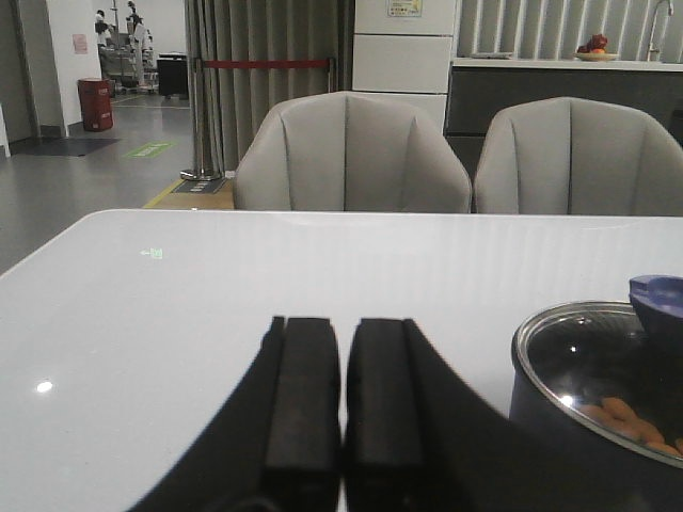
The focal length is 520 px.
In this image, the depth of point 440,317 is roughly 55 cm.
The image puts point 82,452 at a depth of 36 cm.
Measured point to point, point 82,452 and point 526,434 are 37 cm apart.
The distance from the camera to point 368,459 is 8 cm.
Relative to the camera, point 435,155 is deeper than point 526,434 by 101 cm.
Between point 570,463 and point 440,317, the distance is 49 cm.
